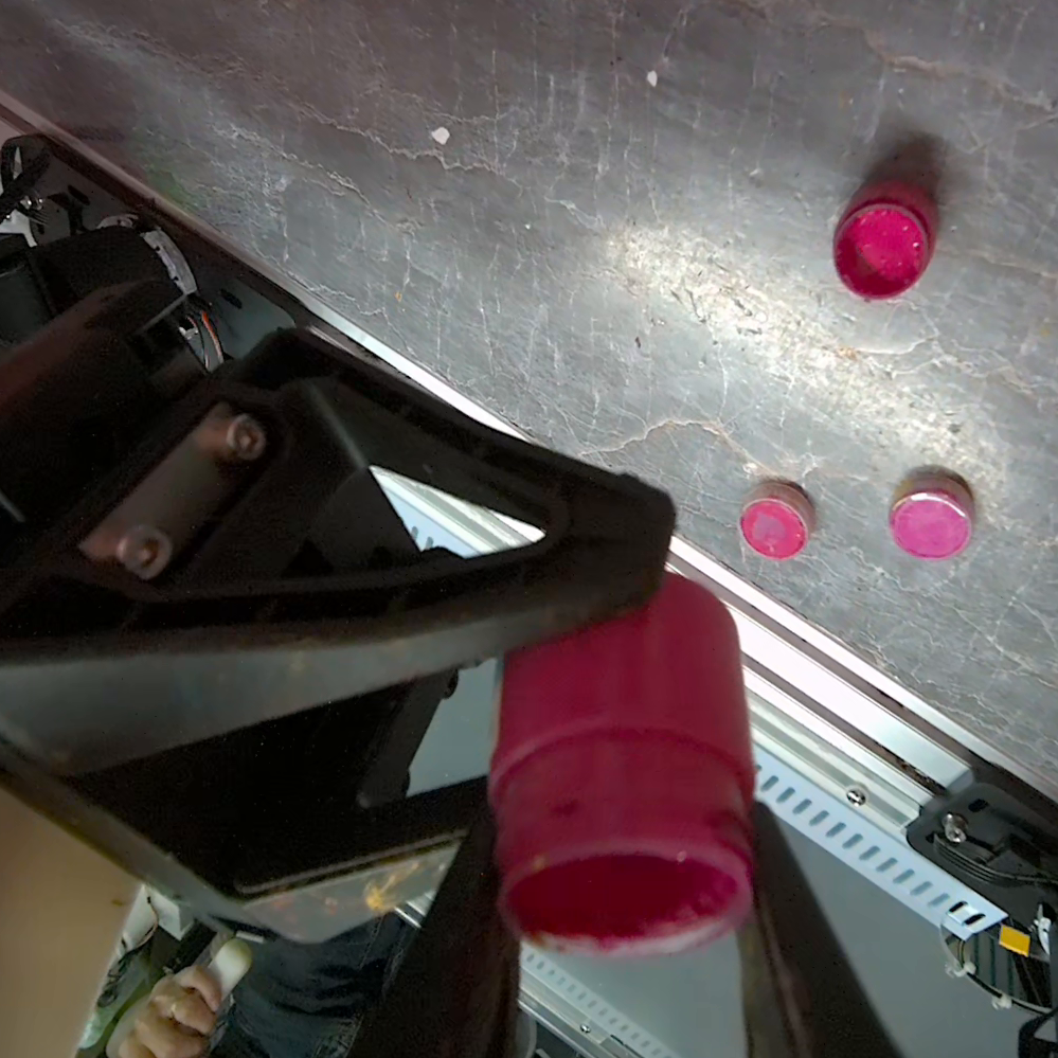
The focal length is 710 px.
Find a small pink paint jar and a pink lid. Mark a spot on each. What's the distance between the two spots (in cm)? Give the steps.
Small pink paint jar: pixel (886, 230), depth ≈ 23.4 cm
Pink lid: pixel (935, 503), depth ≈ 29.2 cm
Offset in the image plane ≈ 9.7 cm
Depth offset = 29.2 - 23.4 = 5.8 cm
Straight-line distance = √(offset in the image plane² + depth offset²) = √(9.7² + 5.8²) = 11.3 cm
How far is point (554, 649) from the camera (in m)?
0.088
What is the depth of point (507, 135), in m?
0.302
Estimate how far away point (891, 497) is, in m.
0.310
